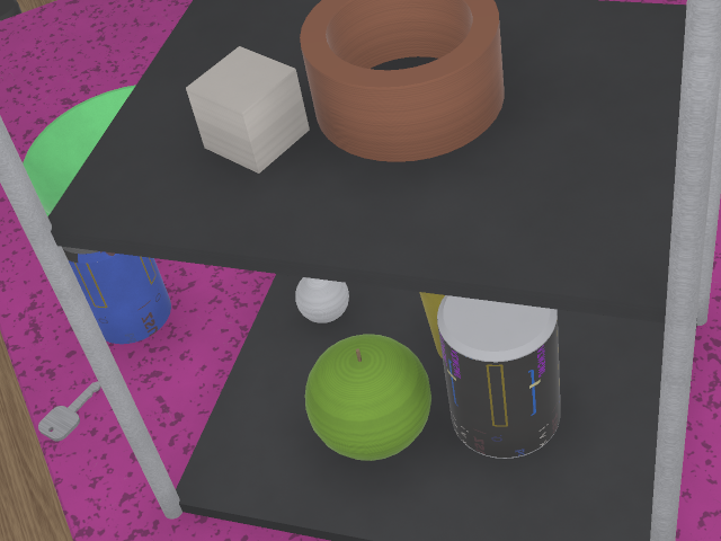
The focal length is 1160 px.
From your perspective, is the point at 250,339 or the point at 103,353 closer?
the point at 103,353

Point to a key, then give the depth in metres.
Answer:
[65, 416], 0.859 metres

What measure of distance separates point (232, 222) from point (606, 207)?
18.4 cm

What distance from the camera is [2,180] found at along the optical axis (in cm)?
56.9

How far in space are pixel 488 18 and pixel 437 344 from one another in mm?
294

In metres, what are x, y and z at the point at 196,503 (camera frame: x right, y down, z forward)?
(-0.109, 0.155, 0.781)

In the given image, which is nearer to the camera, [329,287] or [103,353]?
[103,353]

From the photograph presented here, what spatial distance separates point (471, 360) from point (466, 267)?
0.17m

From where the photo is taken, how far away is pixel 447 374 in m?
0.74

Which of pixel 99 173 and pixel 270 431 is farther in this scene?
pixel 270 431

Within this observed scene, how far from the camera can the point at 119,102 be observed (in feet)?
3.51

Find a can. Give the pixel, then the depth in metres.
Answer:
[500, 374], 0.701 metres

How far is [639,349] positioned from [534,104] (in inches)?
10.55

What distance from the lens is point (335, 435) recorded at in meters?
0.74

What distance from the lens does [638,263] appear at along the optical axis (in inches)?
20.73

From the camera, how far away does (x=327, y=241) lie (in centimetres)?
56.5

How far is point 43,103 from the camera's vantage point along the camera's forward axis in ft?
3.74

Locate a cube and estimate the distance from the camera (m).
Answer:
[248,108], 0.581 m

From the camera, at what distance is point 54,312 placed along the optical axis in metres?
0.94

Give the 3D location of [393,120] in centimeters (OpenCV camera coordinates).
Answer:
(1.7, -7.5, 57.8)
